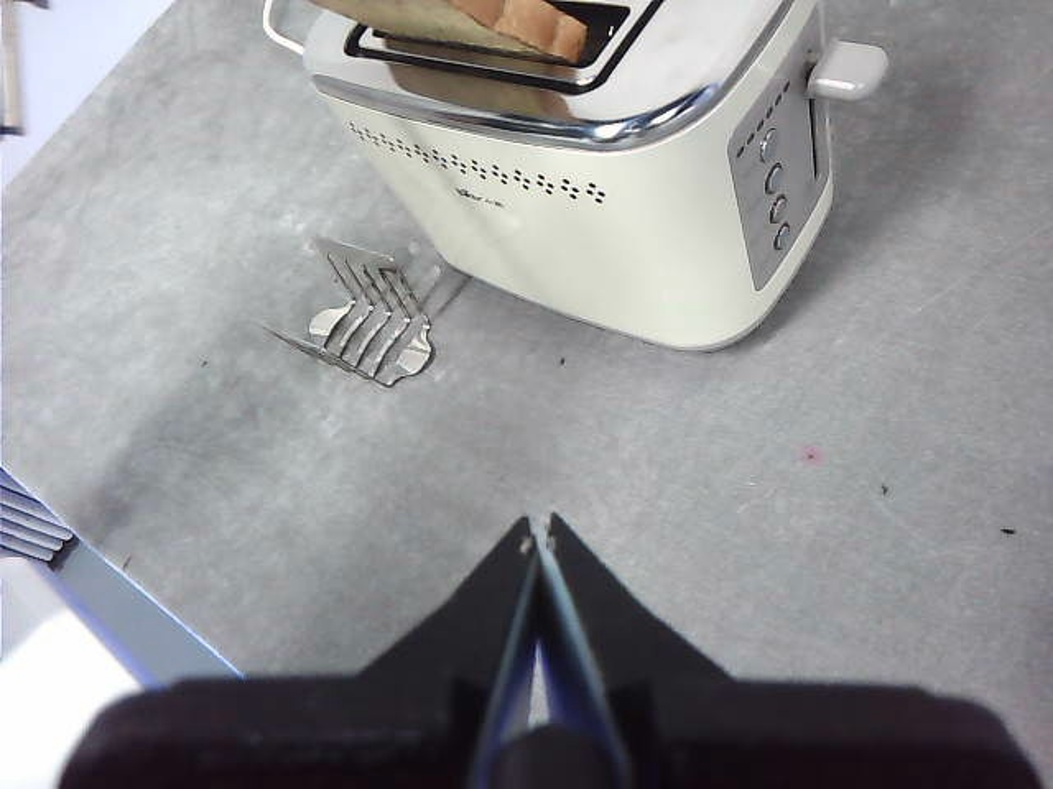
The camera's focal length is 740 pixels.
Is the rack near 377,313 nearer the camera than the lever near 846,64, or is it the reverse?
The lever.
Determine whether the lever near 846,64 is narrower than 6.8cm. Return a boolean.
True
What depth would a depth sensor at the camera report for the toaster near 658,196?
30.9cm.
